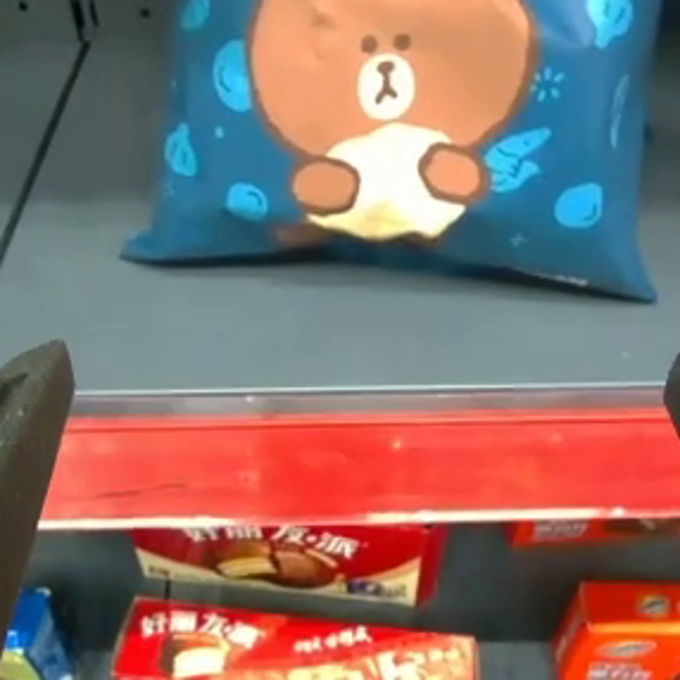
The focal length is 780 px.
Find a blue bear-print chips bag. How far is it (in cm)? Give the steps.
Pixel: (405, 110)
Edge pixels: (167, 114), (643, 132)
Apparent size = sqrt((643 - 167)^2 + (132 - 114)^2) = 476 px
Physical size: about 16.7 cm
Distance from the camera = focal length * physical size / apparent size = 780 * 16.7 / 476 = 27.4 cm
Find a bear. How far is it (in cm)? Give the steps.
Pixel: (388, 48)
Edge pixels: (255, 103), (521, 103)
Apparent size = 521 - 255 = 266 px
Physical size: about 8.5 cm
Distance from the camera = focal length * physical size / apparent size = 780 * 8.5 / 266 = 24.9 cm
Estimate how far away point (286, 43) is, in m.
0.242
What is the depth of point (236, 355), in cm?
27.9
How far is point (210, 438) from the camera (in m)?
0.271
